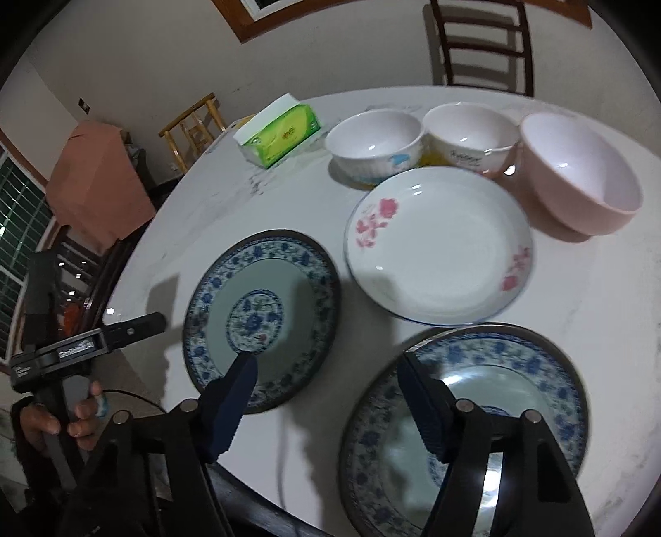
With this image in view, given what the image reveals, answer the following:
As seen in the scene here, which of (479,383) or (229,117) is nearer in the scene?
(479,383)

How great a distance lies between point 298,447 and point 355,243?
18.8cm

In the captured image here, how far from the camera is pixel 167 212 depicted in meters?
0.511

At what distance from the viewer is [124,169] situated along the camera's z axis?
1.408 m

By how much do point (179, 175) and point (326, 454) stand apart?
7.964 ft

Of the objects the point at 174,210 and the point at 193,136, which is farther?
the point at 193,136

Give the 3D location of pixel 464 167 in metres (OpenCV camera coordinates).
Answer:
(0.142, -0.121, 0.211)

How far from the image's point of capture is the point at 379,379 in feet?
0.552

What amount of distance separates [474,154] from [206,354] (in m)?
0.347

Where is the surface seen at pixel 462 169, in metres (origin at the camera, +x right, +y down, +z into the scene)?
(0.138, -0.118, 0.211)

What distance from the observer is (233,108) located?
1.124 meters

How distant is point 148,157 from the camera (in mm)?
1683

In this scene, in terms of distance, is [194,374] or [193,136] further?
[193,136]

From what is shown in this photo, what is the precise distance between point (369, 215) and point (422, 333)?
0.123 m

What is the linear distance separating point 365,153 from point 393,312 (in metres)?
0.231

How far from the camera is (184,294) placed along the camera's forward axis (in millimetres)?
329

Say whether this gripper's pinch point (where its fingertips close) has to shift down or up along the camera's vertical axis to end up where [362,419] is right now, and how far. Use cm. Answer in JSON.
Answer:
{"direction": "down", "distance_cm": 5.8}

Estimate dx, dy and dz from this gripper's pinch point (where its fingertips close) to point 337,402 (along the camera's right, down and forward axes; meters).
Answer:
(0.008, 0.058, 0.063)

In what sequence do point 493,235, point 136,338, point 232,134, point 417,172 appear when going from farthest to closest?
point 232,134 > point 417,172 > point 493,235 > point 136,338

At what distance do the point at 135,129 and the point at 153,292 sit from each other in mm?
2080

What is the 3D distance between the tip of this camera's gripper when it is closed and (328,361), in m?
0.087

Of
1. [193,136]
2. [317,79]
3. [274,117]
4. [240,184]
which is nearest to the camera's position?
[274,117]

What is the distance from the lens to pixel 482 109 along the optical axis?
0.690ft

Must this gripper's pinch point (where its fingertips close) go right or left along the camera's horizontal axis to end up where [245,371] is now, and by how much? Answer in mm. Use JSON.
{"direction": "left", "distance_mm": 34}

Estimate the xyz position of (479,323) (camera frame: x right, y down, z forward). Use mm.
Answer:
(110, 27, 157)

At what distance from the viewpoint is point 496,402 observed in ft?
0.460

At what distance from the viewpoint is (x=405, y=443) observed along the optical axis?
5.99 inches
